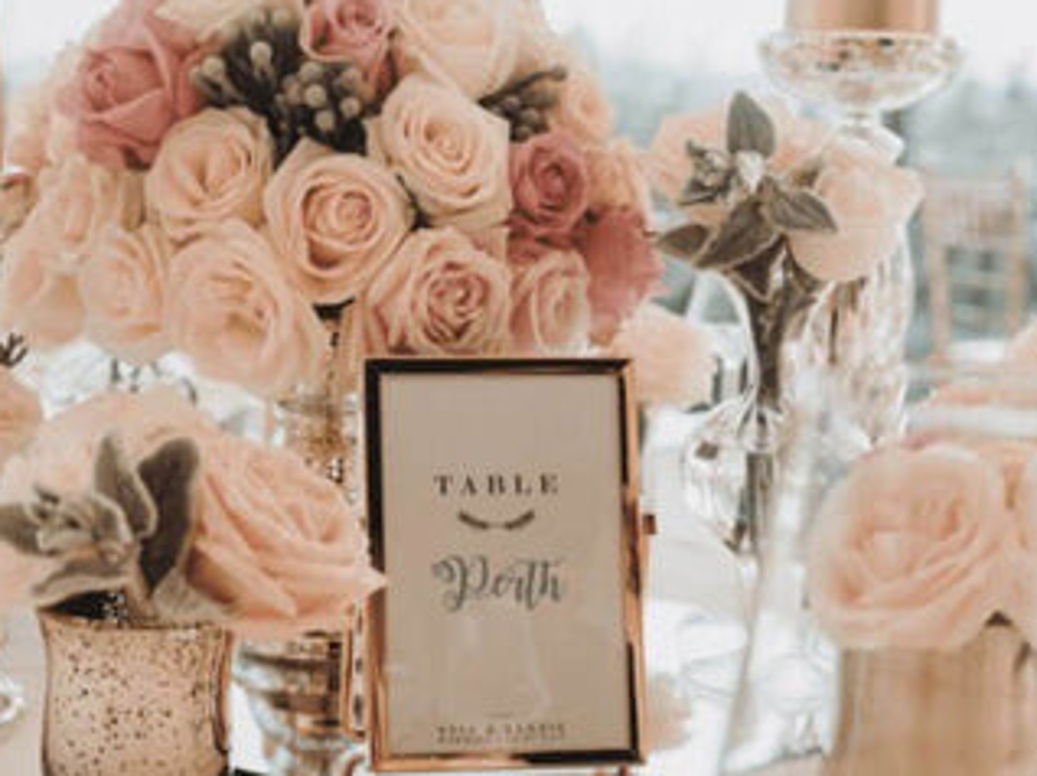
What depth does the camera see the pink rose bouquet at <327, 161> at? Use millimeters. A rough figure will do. 1098 mm from the camera.
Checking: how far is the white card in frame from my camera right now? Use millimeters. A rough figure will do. Its depth is about 1081 mm.
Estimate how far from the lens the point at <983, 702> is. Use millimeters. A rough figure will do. I'd say 785 mm.
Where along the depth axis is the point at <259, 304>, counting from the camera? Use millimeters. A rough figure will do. 1096 mm or so.
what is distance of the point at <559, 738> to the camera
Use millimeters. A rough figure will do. It's roughly 1070 mm from the lens.
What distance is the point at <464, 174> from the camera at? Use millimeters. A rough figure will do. It's 1101 mm away.
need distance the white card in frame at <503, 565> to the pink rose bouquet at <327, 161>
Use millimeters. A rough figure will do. About 178 mm, straight-line.
